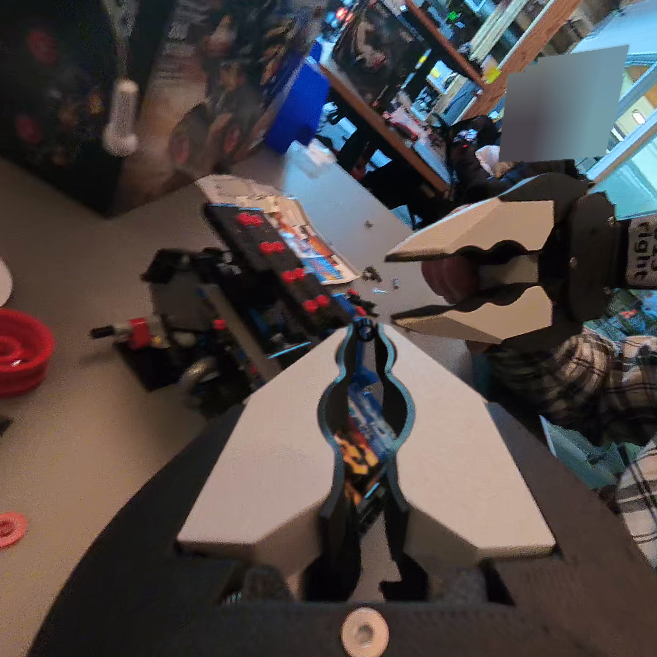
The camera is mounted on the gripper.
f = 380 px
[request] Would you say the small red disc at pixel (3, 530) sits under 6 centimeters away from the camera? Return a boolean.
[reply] false
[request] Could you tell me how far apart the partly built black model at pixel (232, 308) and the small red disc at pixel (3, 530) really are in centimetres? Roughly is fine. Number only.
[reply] 11
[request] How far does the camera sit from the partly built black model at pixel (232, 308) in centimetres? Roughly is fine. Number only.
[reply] 18
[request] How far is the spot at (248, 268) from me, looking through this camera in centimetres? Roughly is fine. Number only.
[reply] 17
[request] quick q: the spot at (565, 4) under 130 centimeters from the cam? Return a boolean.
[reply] false
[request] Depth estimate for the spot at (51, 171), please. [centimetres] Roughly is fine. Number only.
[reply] 25
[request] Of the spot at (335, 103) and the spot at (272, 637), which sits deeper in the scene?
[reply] spot at (335, 103)
